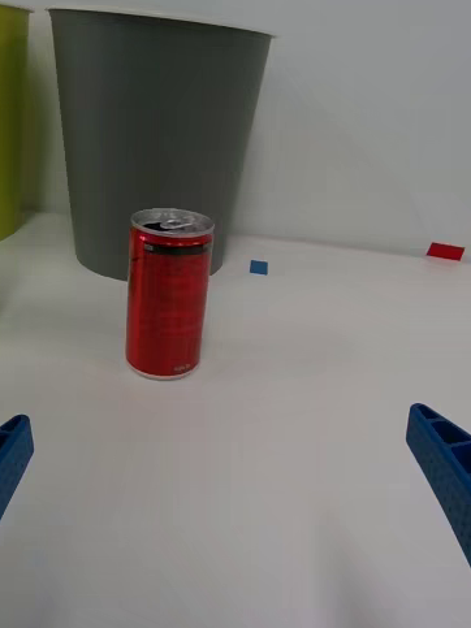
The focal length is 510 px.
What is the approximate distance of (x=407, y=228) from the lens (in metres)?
0.645

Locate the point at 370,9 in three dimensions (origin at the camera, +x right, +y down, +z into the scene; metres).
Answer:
(0.144, -0.325, 0.522)

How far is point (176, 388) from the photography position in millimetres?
342

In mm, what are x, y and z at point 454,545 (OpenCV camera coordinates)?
(105, 111, 256)

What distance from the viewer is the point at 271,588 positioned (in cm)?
22.4

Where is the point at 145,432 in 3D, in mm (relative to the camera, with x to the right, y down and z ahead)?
(-52, 68, 300)

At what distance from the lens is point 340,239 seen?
65.6 cm

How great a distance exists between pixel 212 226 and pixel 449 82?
40.2cm

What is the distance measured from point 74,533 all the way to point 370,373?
0.238m

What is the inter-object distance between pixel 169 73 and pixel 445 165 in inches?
14.70

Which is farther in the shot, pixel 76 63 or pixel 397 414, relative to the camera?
pixel 76 63

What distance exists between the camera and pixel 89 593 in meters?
0.211

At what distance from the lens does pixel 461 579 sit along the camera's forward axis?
240 mm

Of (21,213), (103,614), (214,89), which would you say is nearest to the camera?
(103,614)

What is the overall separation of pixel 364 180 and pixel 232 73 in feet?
0.869

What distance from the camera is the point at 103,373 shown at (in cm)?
34.5

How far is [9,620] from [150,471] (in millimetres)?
93

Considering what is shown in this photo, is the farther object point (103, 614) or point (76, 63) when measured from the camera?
point (76, 63)

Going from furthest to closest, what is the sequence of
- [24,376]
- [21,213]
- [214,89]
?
[21,213], [214,89], [24,376]

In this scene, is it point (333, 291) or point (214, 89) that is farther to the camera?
point (333, 291)

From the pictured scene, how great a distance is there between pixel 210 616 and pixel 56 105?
553 mm

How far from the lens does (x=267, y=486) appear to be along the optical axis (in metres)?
0.275

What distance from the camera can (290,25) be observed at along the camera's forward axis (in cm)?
53.1
